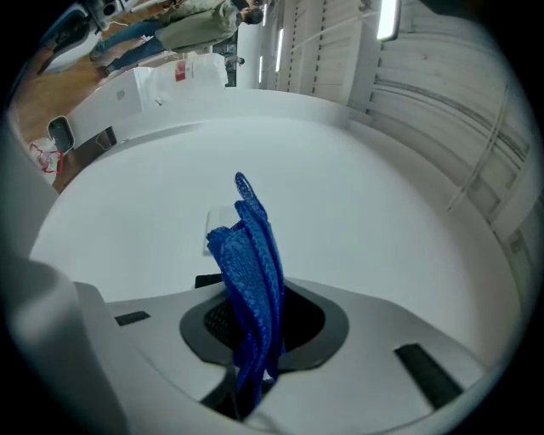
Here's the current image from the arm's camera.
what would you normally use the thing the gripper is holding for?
it looks like a cleaning cloth, normally used for wiping or drying surfaces.

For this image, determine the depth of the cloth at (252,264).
3.1 inches

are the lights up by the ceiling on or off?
they're on and glowing bright white.

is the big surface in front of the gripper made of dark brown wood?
no, the big surface in front of the gripper is plain white.

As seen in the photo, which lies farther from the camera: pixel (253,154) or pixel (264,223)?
Pixel (253,154)

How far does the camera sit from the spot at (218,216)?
8.3 inches

